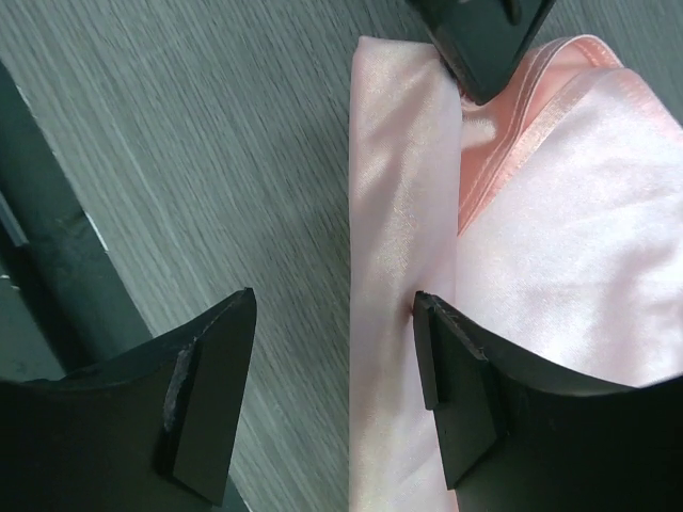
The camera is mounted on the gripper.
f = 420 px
As the crow flies, pixel (102,53) to the black rail seen at (48,256) is 9 cm.
Seen from the camera, the black rail seen at (48,256) lies at a depth of 19 cm.
From the camera's viewpoint, the farther of pixel (241,482) and pixel (537,364) is pixel (241,482).
Comparing pixel (388,38) with pixel (116,478), the nearer to the camera is pixel (116,478).
From the look of it, pixel (102,53) is 17 cm from the camera.
